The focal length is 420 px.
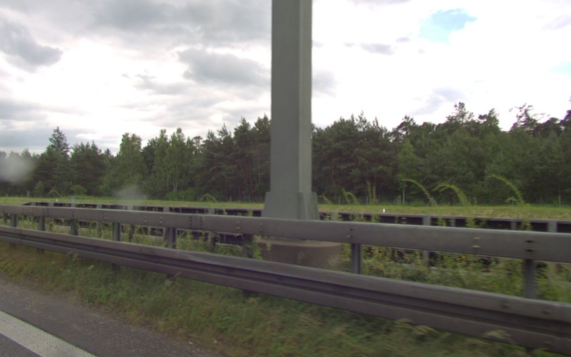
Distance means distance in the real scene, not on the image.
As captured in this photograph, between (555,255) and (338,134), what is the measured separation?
173ft

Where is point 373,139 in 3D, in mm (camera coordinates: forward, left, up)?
(53091, -10615, 4712)

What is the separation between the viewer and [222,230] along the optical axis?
64.6 feet

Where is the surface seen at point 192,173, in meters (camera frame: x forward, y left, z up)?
(76.57, 17.15, 0.95)

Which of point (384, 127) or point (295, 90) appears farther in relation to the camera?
point (384, 127)

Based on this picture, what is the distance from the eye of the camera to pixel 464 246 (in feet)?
10.7

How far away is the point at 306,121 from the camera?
549cm

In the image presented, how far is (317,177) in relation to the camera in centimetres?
5615

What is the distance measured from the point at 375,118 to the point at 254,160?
2262cm

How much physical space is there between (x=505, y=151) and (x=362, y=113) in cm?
1695

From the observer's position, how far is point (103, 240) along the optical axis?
10.1 metres

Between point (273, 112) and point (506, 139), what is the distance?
57.9m

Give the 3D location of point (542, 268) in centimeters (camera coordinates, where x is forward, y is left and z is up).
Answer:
(359, -203, -70)

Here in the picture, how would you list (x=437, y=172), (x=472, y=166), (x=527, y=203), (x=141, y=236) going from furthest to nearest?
1. (x=472, y=166)
2. (x=437, y=172)
3. (x=141, y=236)
4. (x=527, y=203)

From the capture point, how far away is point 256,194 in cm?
6536

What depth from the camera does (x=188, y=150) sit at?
77314mm

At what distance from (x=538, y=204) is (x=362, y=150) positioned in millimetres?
48690

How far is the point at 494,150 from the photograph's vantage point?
177 ft

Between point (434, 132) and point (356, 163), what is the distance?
57.0ft

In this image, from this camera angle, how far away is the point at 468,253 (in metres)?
3.22

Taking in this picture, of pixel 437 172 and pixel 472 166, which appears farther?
pixel 472 166

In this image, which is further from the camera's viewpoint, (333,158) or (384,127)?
(333,158)

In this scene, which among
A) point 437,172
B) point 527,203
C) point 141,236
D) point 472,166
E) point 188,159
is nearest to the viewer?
point 527,203
